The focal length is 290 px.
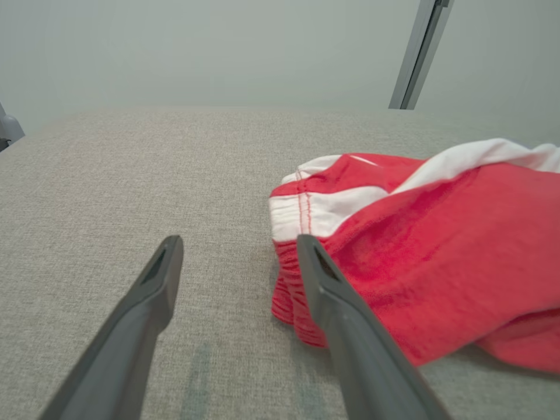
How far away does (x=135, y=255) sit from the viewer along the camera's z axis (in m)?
0.178

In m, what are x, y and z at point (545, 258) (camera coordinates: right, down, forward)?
(0.111, 0.021, 0.127)

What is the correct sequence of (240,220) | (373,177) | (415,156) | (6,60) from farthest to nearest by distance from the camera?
(6,60) → (415,156) → (240,220) → (373,177)

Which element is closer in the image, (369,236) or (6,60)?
(369,236)

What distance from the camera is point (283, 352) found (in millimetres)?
142

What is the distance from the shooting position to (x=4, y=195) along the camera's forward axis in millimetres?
224

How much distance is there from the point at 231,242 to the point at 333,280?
4.76 inches

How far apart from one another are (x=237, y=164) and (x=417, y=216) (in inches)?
6.58

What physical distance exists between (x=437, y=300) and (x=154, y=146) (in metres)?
0.283

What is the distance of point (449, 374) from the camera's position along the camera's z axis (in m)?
0.143

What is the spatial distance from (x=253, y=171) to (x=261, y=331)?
149mm

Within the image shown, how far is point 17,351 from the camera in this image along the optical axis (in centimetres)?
12.9

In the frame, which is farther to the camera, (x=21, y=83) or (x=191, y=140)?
(x=21, y=83)

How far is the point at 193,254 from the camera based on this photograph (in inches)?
7.17

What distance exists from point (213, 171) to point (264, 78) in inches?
19.16

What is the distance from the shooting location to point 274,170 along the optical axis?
26.2 cm

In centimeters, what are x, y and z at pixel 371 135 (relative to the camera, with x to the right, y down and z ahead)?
(10.0, -8.2, 33.2)

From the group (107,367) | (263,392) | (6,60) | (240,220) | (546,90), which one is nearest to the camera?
(107,367)

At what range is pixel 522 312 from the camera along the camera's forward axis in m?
0.115

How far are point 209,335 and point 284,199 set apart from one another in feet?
0.267

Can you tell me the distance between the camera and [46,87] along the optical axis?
0.634 m

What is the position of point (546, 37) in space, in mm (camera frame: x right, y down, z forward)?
(565, -366, 644)
